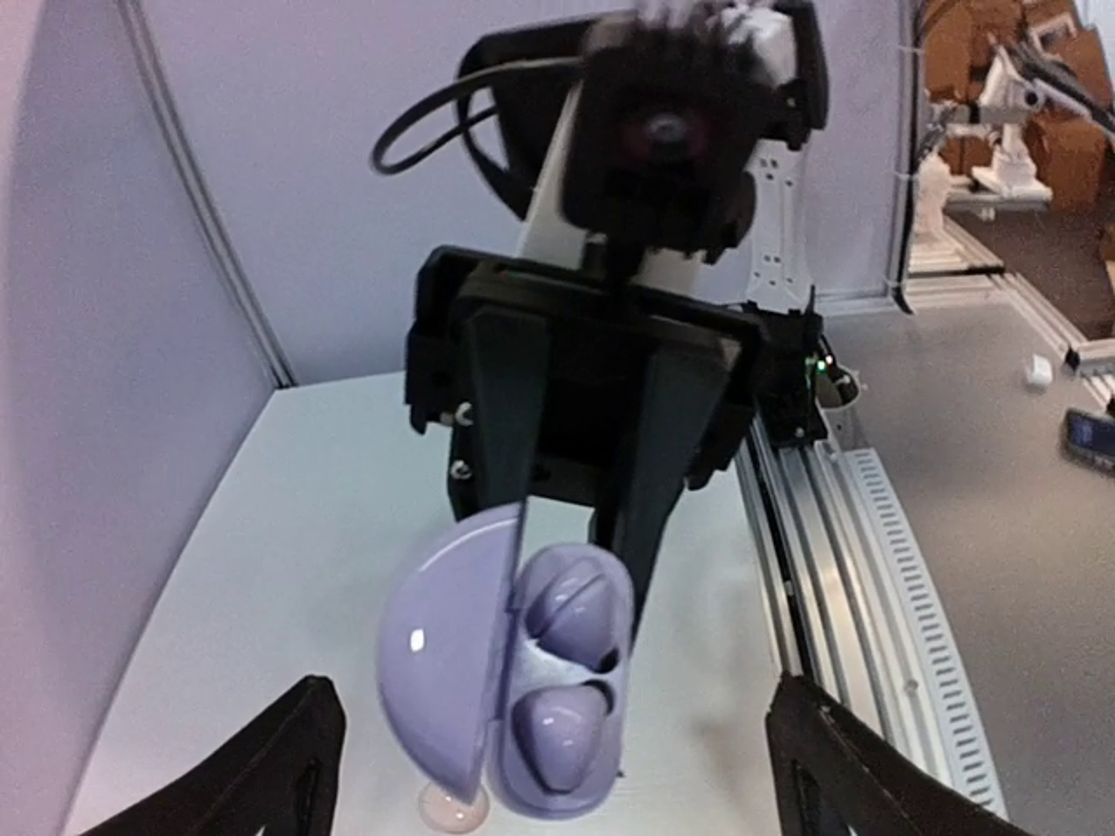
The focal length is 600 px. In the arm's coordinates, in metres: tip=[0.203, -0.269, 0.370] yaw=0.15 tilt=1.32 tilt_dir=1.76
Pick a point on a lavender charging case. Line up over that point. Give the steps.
Lavender charging case: pixel (500, 671)
Where the gripper would land: (554, 717)
Gap right in the image ≈ -0.005 m
Gap up in the image ≈ 0.001 m
Image right, in the arm's axes = (cos(yaw), sin(yaw)) = (cos(0.15), sin(0.15)) = (0.989, 0.149)
Image up, in the arm's axes = (-sin(yaw), cos(yaw)) = (-0.149, 0.989)
Move = gap right × image right + gap up × image up = -0.005 × (0.989, 0.149) + 0.001 × (-0.149, 0.989) = (-0.005, 0.000) m
Target = tip + move = (0.203, -0.269) + (-0.005, 0.000) = (0.198, -0.269) m
Length of the move = √((-0.005)² + 0.000²) = 0.005 m
Lined up before moving (within 0.02 m)? 0.005 < 0.02, so yes
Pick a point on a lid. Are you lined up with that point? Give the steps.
Lid: pixel (443, 631)
Where the gripper would land: (554, 717)
Gap right in the image ≈ -0.011 m
Gap up in the image ≈ 0.003 m
Image right, in the arm's axes = (cos(yaw), sin(yaw)) = (cos(0.15), sin(0.15)) = (0.989, 0.149)
Image up, in the arm's axes = (-sin(yaw), cos(yaw)) = (-0.149, 0.989)
Move = gap right × image right + gap up × image up = -0.011 × (0.989, 0.149) + 0.003 × (-0.149, 0.989) = (-0.011, 0.001) m
Target = tip + move = (0.203, -0.269) + (-0.011, 0.001) = (0.192, -0.268) m
Length of the move = √((-0.011)² + 0.001²) = 0.011 m
Lined up (within 0.02 m)? 0.011 < 0.02, so yes
